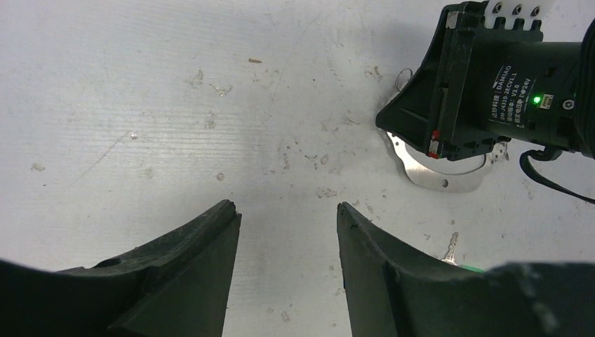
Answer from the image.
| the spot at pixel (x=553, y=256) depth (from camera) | 386 millimetres |
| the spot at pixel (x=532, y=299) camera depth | 31 millimetres |
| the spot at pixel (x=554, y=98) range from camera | 150 millimetres |
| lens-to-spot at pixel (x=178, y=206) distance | 259 millimetres |
